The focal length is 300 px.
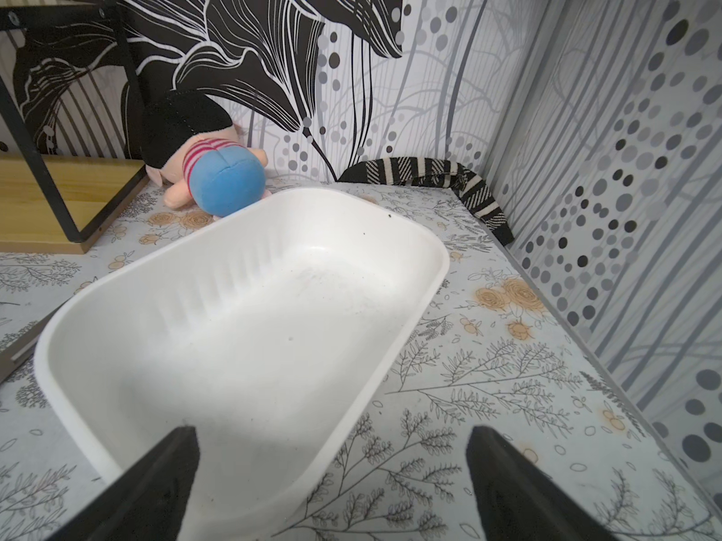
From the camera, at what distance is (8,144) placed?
1.317 ft

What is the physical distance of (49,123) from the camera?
0.383m

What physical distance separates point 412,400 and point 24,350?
0.897 ft

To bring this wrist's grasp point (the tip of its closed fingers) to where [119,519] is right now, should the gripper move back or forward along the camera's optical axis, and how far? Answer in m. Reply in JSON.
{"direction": "back", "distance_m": 0.037}

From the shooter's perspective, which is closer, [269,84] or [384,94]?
[269,84]

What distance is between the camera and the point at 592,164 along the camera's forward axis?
363 millimetres

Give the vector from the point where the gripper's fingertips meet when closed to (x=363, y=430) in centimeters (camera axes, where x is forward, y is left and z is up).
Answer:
(10.0, -1.0, -4.5)

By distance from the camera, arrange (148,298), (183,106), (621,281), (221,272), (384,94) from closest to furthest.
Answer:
(148,298) → (221,272) → (621,281) → (183,106) → (384,94)

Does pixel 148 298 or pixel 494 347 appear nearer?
pixel 148 298

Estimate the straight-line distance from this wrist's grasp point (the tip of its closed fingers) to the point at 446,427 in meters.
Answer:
0.138

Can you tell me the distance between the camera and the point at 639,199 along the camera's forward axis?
0.315 meters

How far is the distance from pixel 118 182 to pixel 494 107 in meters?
0.530

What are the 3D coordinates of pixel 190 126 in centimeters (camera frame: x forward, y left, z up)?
(35.6, 21.1, 16.6)

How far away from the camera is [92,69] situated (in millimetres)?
359

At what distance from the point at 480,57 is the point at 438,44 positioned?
0.062 m

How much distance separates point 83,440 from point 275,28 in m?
0.430

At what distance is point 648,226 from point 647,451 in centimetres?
19.0

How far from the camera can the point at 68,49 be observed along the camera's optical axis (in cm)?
34.5

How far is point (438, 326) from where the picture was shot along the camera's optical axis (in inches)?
10.81

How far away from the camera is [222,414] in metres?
0.183

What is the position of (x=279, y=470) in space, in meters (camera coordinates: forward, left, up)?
(0.169, 0.047, -0.106)

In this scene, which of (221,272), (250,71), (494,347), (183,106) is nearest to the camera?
(221,272)

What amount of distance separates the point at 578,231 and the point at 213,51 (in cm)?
49.1

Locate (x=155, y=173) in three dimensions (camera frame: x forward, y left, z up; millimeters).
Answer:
(368, 267, 117)

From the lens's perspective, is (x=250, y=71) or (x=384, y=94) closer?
(x=250, y=71)

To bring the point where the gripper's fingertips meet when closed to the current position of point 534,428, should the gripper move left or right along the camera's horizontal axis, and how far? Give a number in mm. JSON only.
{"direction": "right", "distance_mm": 125}

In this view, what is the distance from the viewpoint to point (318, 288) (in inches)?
11.19
